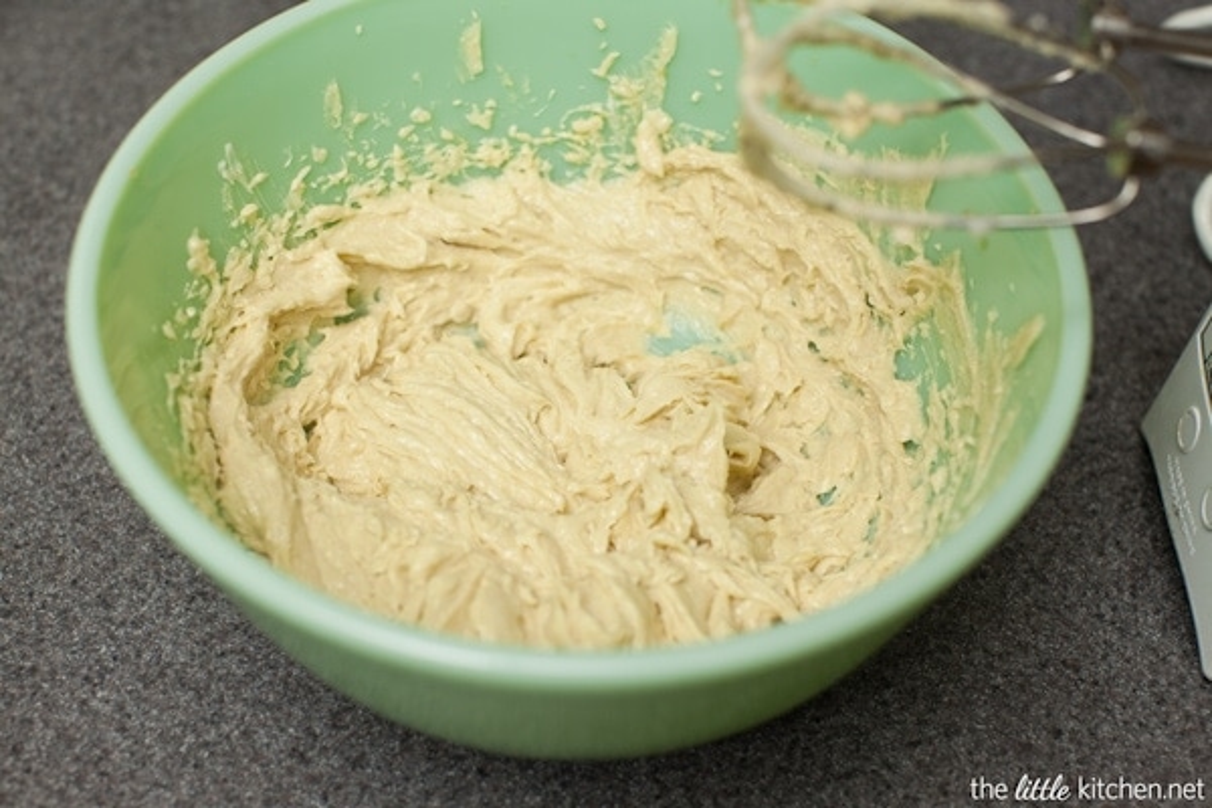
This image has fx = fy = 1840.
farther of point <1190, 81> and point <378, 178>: Point <1190, 81>.
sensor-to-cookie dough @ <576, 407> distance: 47.1 centimeters.
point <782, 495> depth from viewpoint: 45.7 centimeters.
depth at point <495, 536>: 42.8 centimeters.
